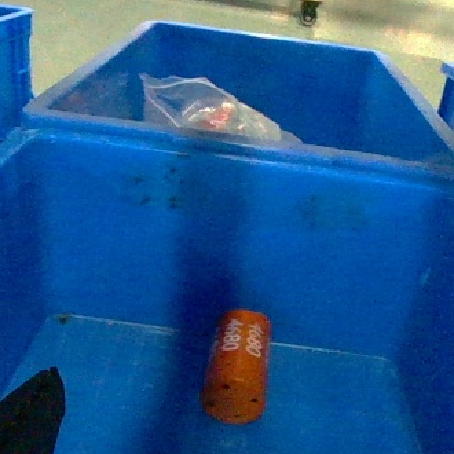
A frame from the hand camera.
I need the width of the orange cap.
Approx. 42 mm.
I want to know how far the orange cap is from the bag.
Approx. 346 mm.
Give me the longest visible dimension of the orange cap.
Approx. 89 mm.
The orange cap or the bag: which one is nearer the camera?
The orange cap.
